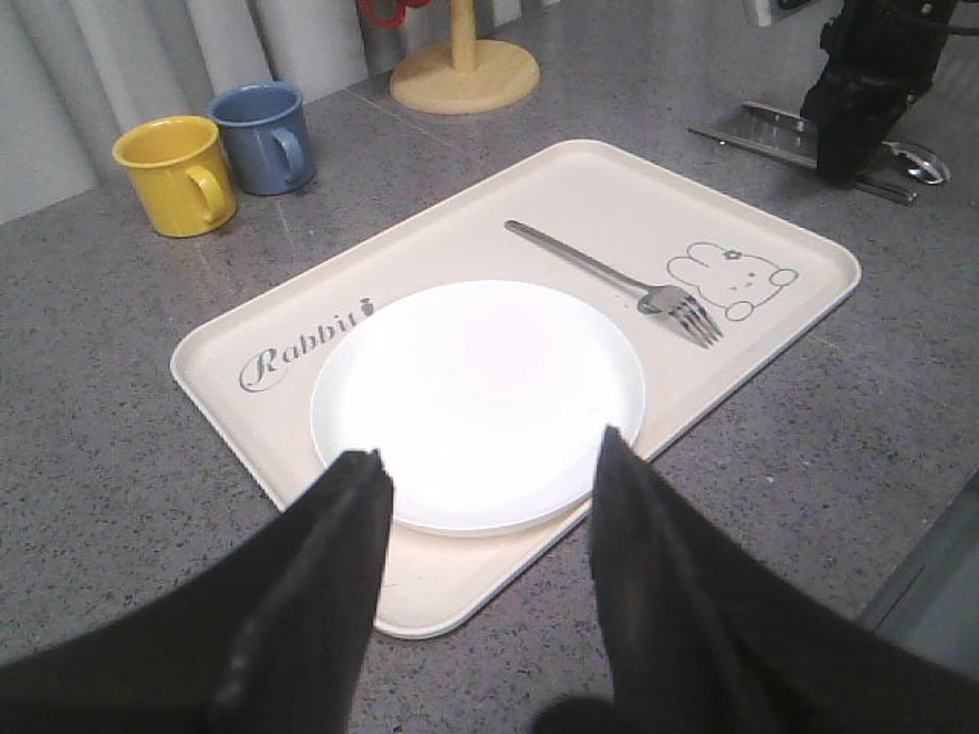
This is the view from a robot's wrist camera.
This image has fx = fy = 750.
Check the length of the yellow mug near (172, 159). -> Approx. 3.6 in
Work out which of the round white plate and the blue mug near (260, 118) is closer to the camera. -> The round white plate
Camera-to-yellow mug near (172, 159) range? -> Approx. 23.0 in
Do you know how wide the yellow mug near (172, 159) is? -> Approx. 2.5 in
